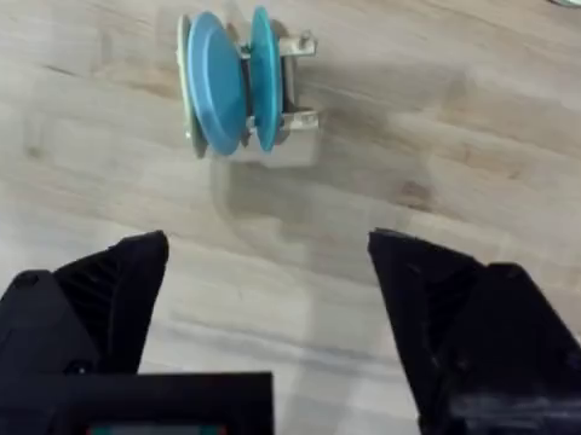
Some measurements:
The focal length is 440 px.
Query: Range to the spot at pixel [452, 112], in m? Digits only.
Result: 0.443
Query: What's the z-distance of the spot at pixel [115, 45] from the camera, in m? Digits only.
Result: 0.405
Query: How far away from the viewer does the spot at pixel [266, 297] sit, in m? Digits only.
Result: 0.473
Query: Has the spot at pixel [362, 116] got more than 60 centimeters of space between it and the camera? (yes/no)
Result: No
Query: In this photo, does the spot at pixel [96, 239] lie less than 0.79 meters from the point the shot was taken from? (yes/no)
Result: Yes
